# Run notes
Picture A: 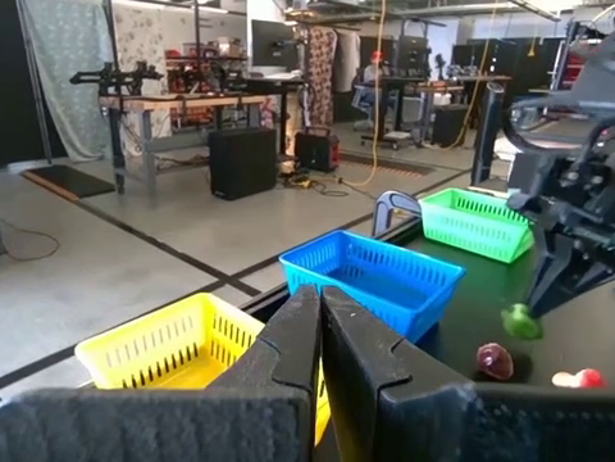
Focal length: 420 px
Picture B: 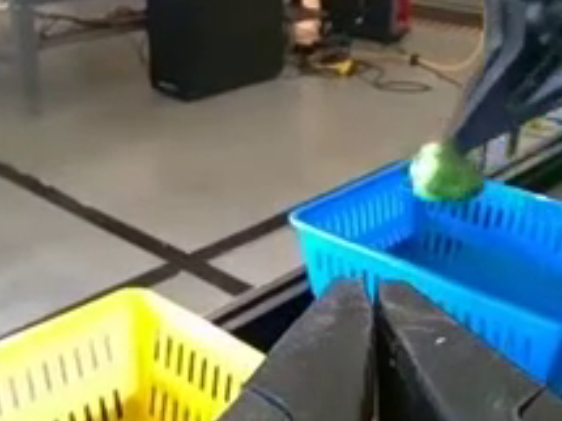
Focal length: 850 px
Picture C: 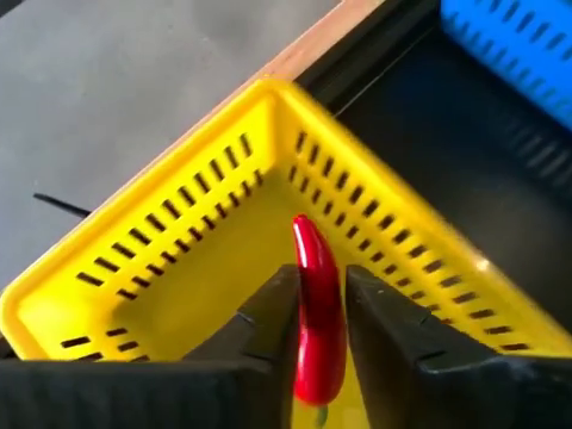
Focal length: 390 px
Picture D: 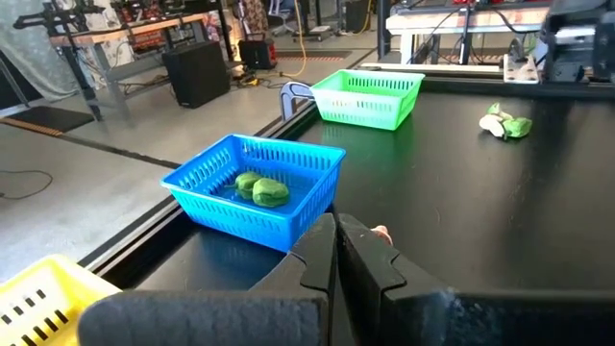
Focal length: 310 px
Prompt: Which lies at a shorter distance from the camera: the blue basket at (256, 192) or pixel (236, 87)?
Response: blue basket at (256, 192)

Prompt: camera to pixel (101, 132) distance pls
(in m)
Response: 3.05

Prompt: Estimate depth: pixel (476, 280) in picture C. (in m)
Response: 0.12

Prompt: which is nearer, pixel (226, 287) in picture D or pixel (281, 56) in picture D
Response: pixel (226, 287) in picture D

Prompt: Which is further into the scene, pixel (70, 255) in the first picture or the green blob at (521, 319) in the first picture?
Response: pixel (70, 255) in the first picture

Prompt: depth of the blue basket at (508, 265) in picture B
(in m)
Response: 0.46

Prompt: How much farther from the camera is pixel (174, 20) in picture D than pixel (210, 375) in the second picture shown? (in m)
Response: 3.04

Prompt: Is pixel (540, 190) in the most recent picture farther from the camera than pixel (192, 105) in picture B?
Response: no

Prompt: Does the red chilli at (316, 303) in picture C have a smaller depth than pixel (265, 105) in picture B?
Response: yes

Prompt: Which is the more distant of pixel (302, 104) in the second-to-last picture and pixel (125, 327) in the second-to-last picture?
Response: pixel (125, 327) in the second-to-last picture

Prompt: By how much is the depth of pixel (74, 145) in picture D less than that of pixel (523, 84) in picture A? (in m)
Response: 2.12

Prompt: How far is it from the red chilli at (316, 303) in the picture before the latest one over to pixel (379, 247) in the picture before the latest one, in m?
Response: 0.06

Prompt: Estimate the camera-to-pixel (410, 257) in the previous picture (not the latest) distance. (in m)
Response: 0.14

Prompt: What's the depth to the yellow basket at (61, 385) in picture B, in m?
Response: 0.33

